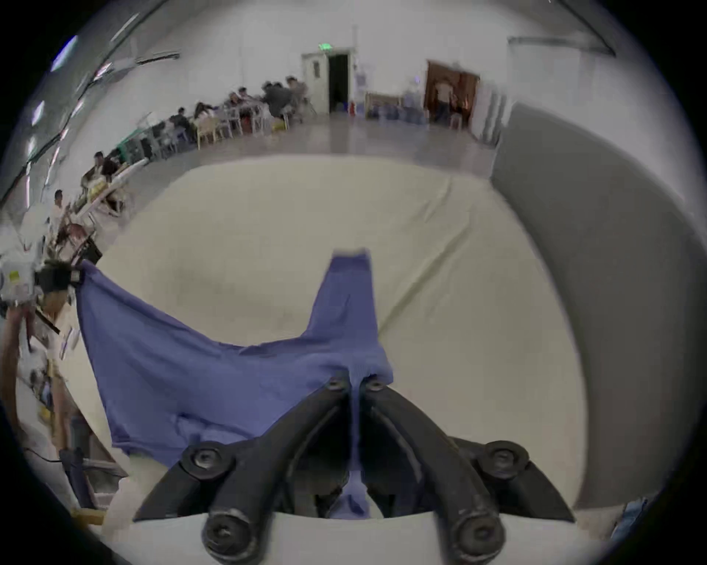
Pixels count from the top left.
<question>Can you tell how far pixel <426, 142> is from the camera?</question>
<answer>Approximately 3.557 meters</answer>
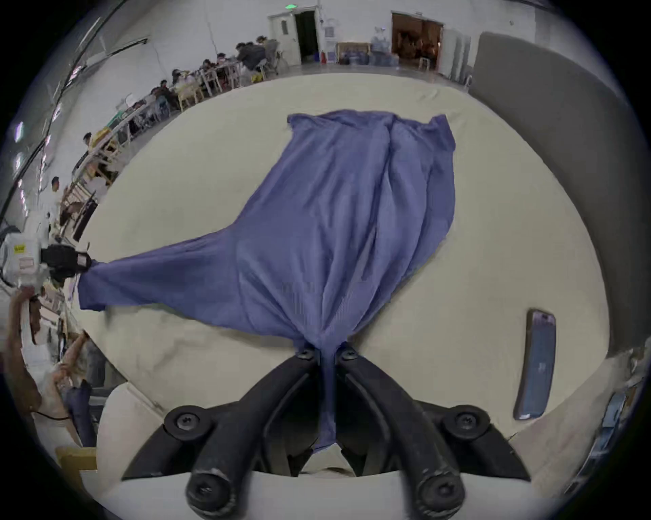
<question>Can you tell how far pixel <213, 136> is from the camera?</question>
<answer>Approximately 0.430 meters</answer>
